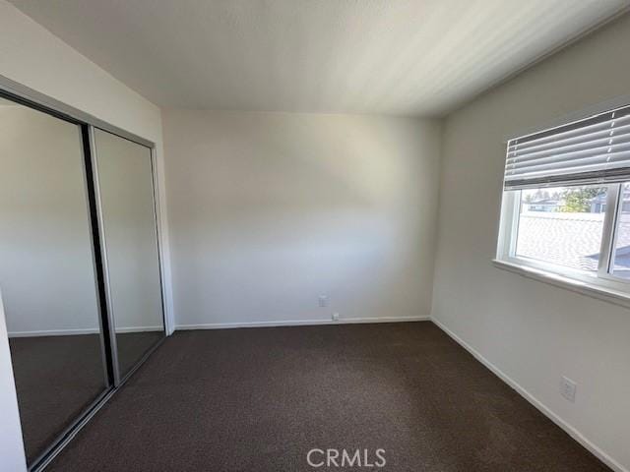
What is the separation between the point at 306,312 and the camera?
10.4ft

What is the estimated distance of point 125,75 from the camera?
6.60ft

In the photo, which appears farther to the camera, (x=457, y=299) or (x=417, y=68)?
(x=457, y=299)

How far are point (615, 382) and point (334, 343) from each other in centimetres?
201

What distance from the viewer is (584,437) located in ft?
5.14

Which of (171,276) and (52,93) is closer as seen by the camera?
(52,93)

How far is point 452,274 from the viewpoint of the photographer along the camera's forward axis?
2.87 metres

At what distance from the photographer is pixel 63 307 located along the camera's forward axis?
7.59 feet

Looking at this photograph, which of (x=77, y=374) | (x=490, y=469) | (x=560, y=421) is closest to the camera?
(x=490, y=469)

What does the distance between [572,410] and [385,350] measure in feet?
4.44

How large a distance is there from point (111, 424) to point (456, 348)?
2.98m

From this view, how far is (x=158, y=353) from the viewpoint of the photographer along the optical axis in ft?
8.42

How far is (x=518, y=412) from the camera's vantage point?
5.98 ft

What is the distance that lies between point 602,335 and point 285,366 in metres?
2.20

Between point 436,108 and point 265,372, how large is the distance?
10.2ft

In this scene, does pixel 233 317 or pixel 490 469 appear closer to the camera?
pixel 490 469

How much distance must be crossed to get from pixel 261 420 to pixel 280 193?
2.12 m

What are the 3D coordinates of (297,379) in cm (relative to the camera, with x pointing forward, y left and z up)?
(220, 15, -122)

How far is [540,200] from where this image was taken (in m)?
1.96

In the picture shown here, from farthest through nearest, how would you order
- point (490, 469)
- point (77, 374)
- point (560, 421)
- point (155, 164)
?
point (155, 164), point (77, 374), point (560, 421), point (490, 469)

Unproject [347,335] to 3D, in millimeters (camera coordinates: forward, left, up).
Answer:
(2936, -376, -1138)

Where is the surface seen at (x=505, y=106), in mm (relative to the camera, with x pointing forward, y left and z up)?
(2100, -1552, 1055)

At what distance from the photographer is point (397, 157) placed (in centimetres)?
302
